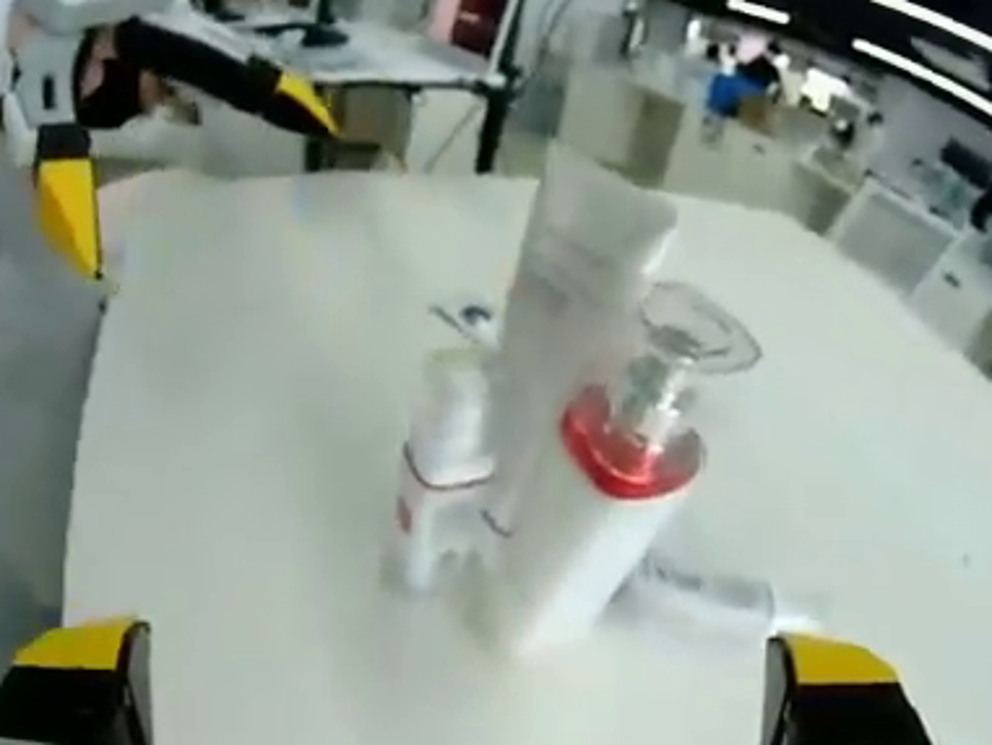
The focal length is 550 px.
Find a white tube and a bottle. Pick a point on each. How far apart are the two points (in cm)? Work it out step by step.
White tube: pixel (600, 233), depth ≈ 16.2 cm
Bottle: pixel (443, 459), depth ≈ 18.6 cm
Gap across the image ≈ 8.7 cm
Depth gap = 18.6 - 16.2 = 2.4 cm
Total distance = √(gap across the image² + depth gap²) = √(8.7² + 2.4²) = 9.0 cm
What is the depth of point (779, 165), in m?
2.087
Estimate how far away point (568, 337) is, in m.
0.179
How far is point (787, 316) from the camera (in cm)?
56.0
